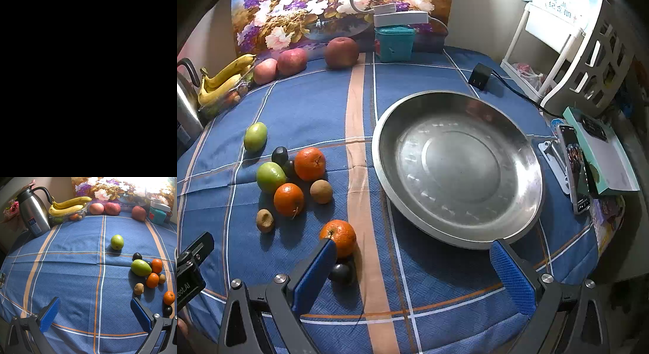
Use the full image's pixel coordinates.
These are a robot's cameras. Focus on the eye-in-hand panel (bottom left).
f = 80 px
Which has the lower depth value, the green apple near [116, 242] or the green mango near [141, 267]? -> the green mango
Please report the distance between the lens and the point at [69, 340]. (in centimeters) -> 12.8 cm
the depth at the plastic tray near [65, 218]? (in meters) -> 0.342 m
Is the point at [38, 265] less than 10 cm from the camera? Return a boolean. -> false
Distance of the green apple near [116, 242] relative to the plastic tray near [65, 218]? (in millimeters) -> 281 mm
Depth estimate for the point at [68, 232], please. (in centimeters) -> 31.2 cm
